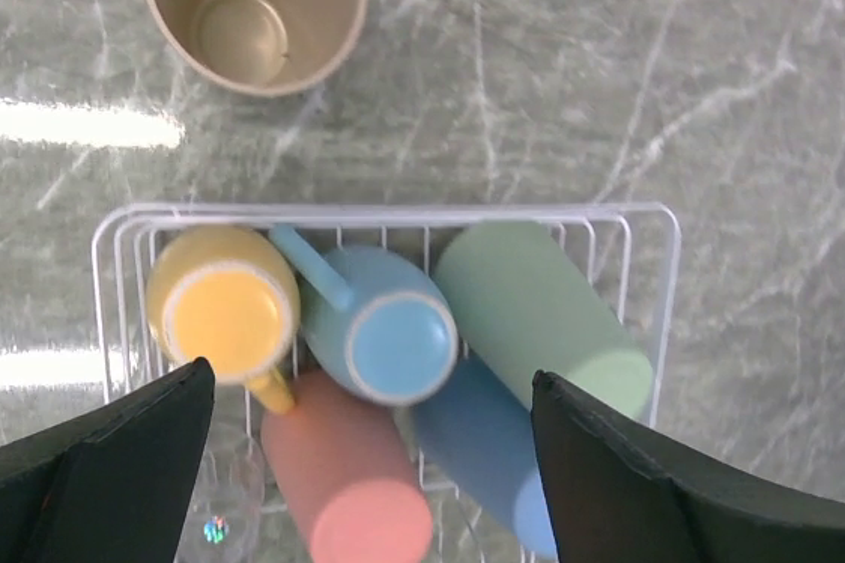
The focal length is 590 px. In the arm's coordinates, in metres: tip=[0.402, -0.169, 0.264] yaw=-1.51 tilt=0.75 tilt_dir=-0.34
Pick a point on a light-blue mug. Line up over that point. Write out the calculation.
Light-blue mug: pixel (378, 328)
Spot straight below the gripper: (287, 295)
Offset right in the picture: about 0.042 m
Offset up in the picture: about -0.018 m
Picture right, in the arm's axes = (cos(yaw), sin(yaw)) = (cos(-1.51), sin(-1.51)) = (0.061, -0.998)
Picture up, in the arm's axes = (-sin(yaw), cos(yaw)) = (0.998, 0.061)
Move = offset right * picture right + offset up * picture up = 0.042 * (0.061, -0.998) + (-0.018) * (0.998, 0.061) = (-0.015, -0.043) m
New position = tip + move = (0.402, -0.169) + (-0.015, -0.043) = (0.387, -0.212) m
Length of the move = sqrt((-0.015)^2 + (-0.043)^2) = 0.046 m
Already lined up (within 0.02 m)? 0.046 >= 0.02, so no
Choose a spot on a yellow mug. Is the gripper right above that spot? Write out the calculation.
Yellow mug: pixel (221, 288)
Spot straight below the gripper: (287, 295)
Offset right in the picture: about -0.029 m
Offset up in the picture: about 0.005 m
Picture right, in the arm's axes = (cos(yaw), sin(yaw)) = (cos(-1.51), sin(-1.51)) = (0.061, -0.998)
Picture up, in the arm's axes = (-sin(yaw), cos(yaw)) = (0.998, 0.061)
Move = offset right * picture right + offset up * picture up = -0.029 * (0.061, -0.998) + 0.005 * (0.998, 0.061) = (0.003, 0.029) m
New position = tip + move = (0.402, -0.169) + (0.003, 0.029) = (0.405, -0.140) m
Length of the move = sqrt(0.003^2 + 0.029^2) = 0.029 m
Lined up (within 0.02 m)? 0.029 >= 0.02, so no
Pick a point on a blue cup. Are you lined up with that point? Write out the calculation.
Blue cup: pixel (472, 428)
Spot straight below the gripper: (287, 295)
Offset right in the picture: about 0.111 m
Offset up in the picture: about -0.090 m
Picture right, in the arm's axes = (cos(yaw), sin(yaw)) = (cos(-1.51), sin(-1.51)) = (0.061, -0.998)
Picture up, in the arm's axes = (-sin(yaw), cos(yaw)) = (0.998, 0.061)
Move = offset right * picture right + offset up * picture up = 0.111 * (0.061, -0.998) + (-0.090) * (0.998, 0.061) = (-0.083, -0.116) m
New position = tip + move = (0.402, -0.169) + (-0.083, -0.116) = (0.319, -0.285) m
Length of the move = sqrt((-0.083)^2 + (-0.116)^2) = 0.143 m
Lined up (within 0.02 m)? 0.143 >= 0.02, so no
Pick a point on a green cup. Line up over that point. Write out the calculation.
Green cup: pixel (528, 313)
Spot straight below the gripper: (287, 295)
Offset right in the picture: about 0.122 m
Offset up in the picture: about -0.014 m
Picture right, in the arm's axes = (cos(yaw), sin(yaw)) = (cos(-1.51), sin(-1.51)) = (0.061, -0.998)
Picture up, in the arm's axes = (-sin(yaw), cos(yaw)) = (0.998, 0.061)
Move = offset right * picture right + offset up * picture up = 0.122 * (0.061, -0.998) + (-0.014) * (0.998, 0.061) = (-0.007, -0.123) m
New position = tip + move = (0.402, -0.169) + (-0.007, -0.123) = (0.395, -0.292) m
Length of the move = sqrt((-0.007)^2 + (-0.123)^2) = 0.123 m
Already lined up (within 0.02 m)? 0.123 >= 0.02, so no
